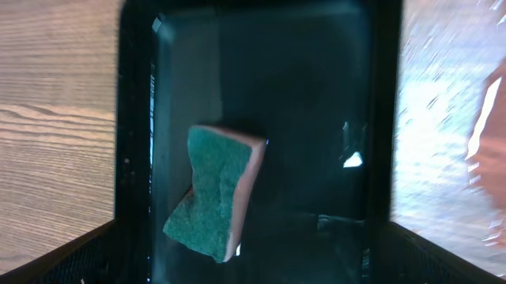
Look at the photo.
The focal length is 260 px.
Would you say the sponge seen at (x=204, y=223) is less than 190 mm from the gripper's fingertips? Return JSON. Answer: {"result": true}
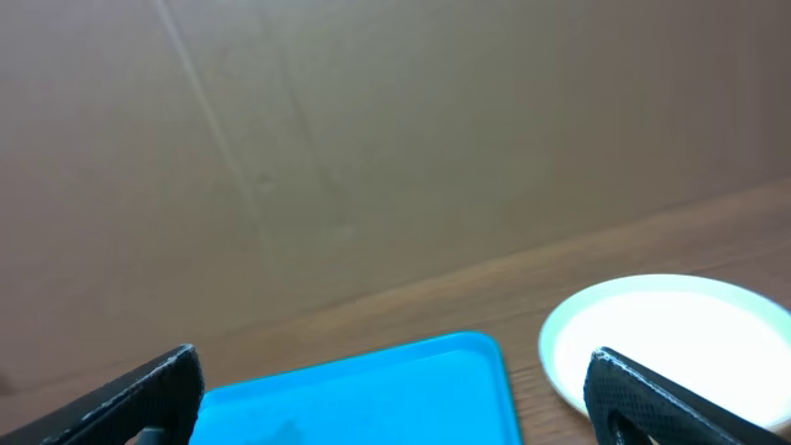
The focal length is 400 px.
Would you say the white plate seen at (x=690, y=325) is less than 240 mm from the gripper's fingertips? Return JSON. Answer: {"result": false}
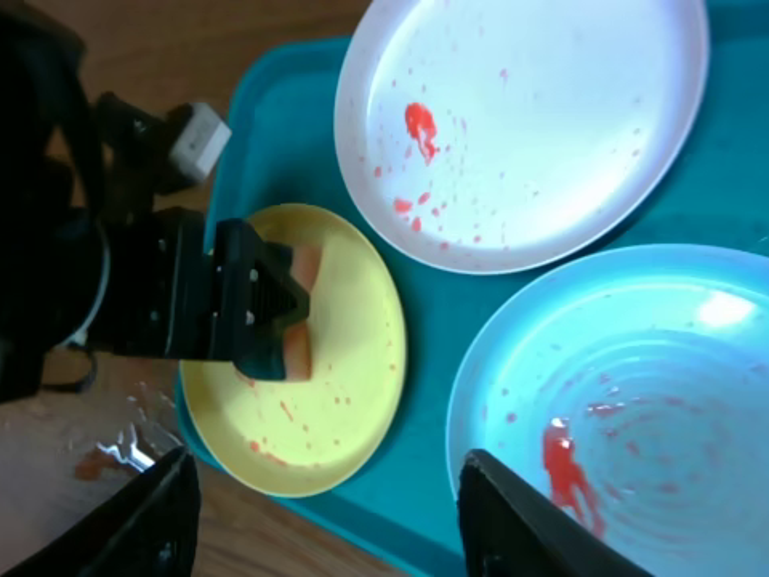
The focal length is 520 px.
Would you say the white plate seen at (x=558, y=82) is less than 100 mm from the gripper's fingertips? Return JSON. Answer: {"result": false}
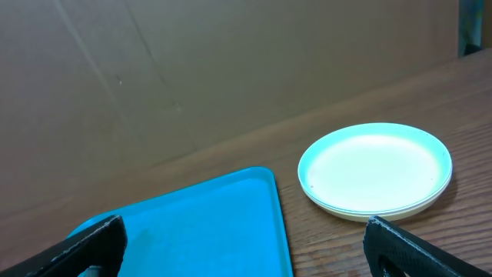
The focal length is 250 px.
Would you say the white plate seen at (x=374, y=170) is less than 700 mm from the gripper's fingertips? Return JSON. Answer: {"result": true}
